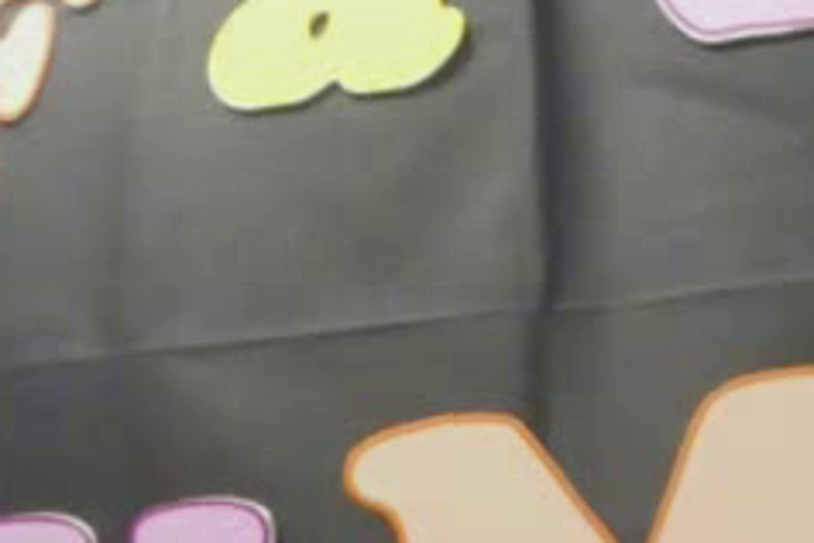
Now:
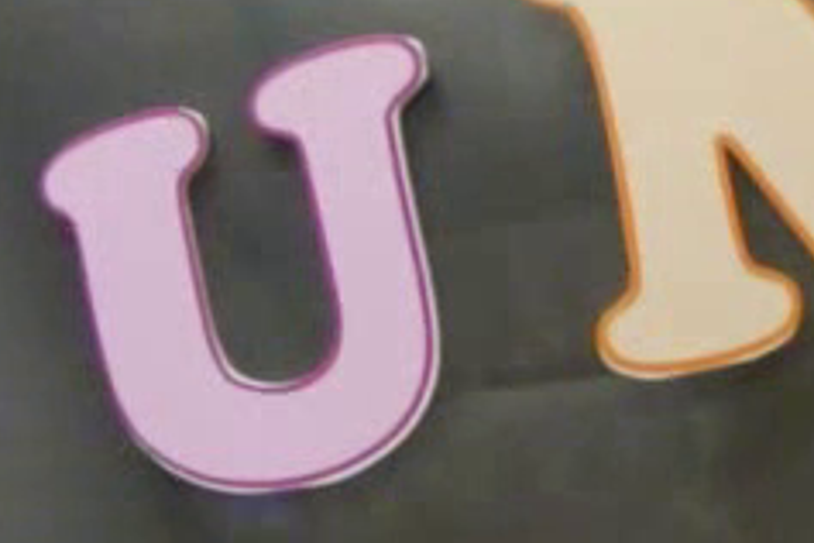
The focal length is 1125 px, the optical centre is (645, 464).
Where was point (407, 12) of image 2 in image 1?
[262, 470]
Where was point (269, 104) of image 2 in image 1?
[145, 540]
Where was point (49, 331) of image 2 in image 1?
out of view
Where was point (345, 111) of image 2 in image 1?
out of view
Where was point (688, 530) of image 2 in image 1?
out of view
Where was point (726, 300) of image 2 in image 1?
out of view
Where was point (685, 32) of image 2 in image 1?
out of view
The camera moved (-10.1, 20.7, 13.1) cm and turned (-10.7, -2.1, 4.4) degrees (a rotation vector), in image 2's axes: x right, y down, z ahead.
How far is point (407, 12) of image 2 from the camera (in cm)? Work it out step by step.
Same point in image 1: (262, 470)
Lens distortion: too large to triangulate
Depth ≈ 65.0 cm
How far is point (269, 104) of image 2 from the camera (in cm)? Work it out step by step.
Same point in image 1: (145, 540)
Lens distortion: too large to triangulate
Depth ≈ 67.0 cm
